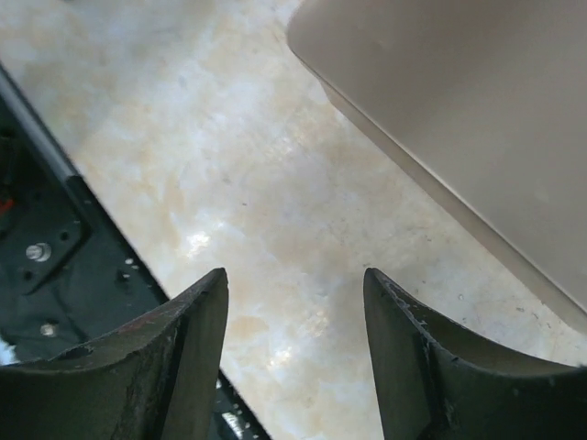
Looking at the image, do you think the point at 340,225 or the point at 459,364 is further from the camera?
the point at 340,225

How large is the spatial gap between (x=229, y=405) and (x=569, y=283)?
0.196 metres

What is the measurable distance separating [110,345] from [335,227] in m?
0.162

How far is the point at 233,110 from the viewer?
10.17 inches

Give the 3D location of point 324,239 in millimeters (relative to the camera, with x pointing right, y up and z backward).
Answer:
(18, -11, -230)

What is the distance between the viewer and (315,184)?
23.6cm

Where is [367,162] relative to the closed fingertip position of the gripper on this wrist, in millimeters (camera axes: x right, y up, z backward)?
(41, 54, -78)

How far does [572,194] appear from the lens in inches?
7.50

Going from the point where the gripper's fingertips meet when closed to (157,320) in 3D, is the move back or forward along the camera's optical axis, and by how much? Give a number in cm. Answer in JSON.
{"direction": "back", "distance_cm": 5.4}

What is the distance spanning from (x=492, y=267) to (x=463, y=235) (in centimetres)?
2.1

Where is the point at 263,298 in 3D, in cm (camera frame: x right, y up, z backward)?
(-1.8, -4.7, -23.7)

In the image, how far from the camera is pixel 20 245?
11.34 inches

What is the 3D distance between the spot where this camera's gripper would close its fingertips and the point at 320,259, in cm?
8.2

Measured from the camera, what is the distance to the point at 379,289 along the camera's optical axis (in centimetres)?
12.0

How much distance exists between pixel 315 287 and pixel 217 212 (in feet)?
0.260

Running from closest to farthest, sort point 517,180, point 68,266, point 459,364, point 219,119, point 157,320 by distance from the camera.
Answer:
point 459,364 → point 157,320 → point 517,180 → point 219,119 → point 68,266

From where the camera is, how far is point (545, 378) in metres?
0.041

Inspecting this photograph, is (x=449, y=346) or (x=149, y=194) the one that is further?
(x=149, y=194)

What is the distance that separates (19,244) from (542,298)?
335 mm

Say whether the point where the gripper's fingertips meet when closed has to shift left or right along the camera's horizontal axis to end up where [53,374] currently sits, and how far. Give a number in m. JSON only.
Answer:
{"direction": "left", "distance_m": 0.028}

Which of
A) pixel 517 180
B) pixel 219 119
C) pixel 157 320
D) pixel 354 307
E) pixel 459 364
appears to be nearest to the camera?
pixel 459 364

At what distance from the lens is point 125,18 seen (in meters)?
0.295

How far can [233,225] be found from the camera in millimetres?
249

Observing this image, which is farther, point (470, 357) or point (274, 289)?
point (274, 289)

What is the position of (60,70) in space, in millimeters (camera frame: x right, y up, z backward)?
(-179, 115, -309)

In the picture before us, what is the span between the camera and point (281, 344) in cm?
23.1
